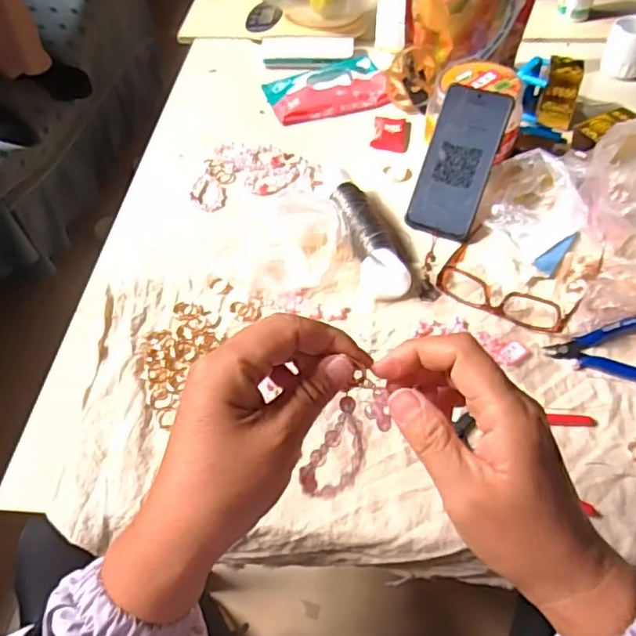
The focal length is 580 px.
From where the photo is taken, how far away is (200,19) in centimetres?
95.3

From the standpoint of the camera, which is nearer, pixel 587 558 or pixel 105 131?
pixel 587 558

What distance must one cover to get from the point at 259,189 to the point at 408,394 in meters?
0.47

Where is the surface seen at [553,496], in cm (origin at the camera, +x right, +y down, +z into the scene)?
(10.9, 8.2, 26.8)

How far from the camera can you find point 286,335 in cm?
28.5

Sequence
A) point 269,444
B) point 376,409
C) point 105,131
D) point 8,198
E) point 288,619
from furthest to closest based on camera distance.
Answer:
point 105,131 > point 8,198 > point 288,619 > point 376,409 > point 269,444

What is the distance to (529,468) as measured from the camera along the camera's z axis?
0.862 feet

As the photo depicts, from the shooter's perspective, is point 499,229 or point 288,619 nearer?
point 499,229

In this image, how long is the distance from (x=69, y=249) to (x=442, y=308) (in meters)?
1.01

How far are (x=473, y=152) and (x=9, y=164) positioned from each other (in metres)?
0.91

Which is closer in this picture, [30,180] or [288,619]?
[288,619]

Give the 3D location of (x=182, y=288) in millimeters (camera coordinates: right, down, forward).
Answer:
(-143, -31, 611)

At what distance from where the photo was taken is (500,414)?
0.886 ft

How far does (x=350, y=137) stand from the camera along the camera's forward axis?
75.8cm

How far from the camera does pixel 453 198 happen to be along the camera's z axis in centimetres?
63.8

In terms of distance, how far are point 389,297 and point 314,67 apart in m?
0.44

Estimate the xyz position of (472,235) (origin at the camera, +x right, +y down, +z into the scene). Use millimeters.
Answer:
(172, -92, 642)

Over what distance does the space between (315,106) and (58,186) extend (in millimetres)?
749

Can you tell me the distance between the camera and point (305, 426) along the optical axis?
0.936ft

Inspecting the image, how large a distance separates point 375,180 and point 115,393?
1.285 ft

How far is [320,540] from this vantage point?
18.12 inches

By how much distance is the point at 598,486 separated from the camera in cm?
47.0

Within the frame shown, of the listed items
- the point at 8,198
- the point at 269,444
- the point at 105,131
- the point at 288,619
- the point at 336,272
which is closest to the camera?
the point at 269,444
